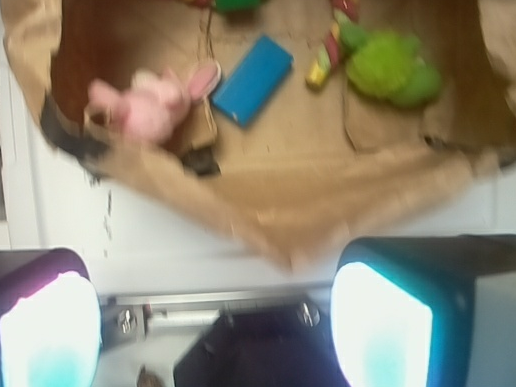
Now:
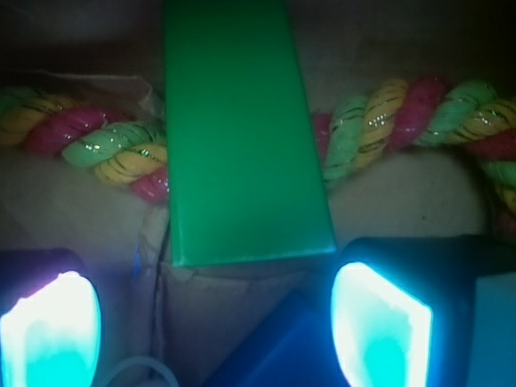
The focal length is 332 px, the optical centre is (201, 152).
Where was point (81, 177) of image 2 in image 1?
[175, 3]
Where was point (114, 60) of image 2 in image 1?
out of view
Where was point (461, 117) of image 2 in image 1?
out of view
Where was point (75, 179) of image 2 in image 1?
[172, 5]
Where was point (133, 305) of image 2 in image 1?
[199, 46]
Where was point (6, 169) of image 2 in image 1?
[145, 5]
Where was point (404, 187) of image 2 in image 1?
out of view
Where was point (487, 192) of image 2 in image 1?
out of view
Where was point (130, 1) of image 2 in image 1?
out of view
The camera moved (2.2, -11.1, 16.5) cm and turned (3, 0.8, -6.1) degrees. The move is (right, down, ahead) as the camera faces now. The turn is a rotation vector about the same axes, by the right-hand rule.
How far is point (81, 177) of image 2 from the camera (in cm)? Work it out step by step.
Match in image 1: (175, 3)
Lens distortion: small
Corrected for the turn = (175, 3) rotated by (-3, -0.8, 6.1) degrees = (186, 21)
Disparity in y = 21 - 177 = -156 px
Pixels from centre = 21 - 152 = -131 px
Depth = (focal length * move down - pixels from centre * move ahead) / disparity = (332 * (-11.1) - (-131) * 16.5) / (-156) = (-3685.2 - (-2161.5)) / (-156) = -1523.7 / (-156) = 9.8 cm
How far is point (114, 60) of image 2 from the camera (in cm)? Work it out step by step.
Match in image 1: out of view, so can't triangulate
Depth ~ 9.1 cm
